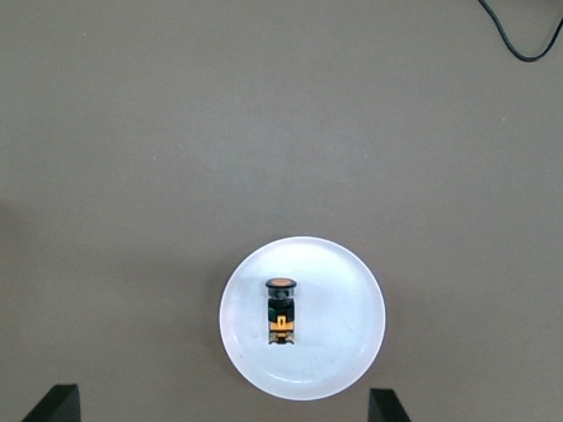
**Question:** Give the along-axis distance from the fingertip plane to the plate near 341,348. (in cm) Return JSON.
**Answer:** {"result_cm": 38.7}

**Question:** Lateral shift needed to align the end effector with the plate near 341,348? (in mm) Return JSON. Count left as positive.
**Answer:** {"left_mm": -106}

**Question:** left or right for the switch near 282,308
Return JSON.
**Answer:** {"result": "right"}

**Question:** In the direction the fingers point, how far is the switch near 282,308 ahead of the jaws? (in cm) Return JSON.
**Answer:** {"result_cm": 36.0}

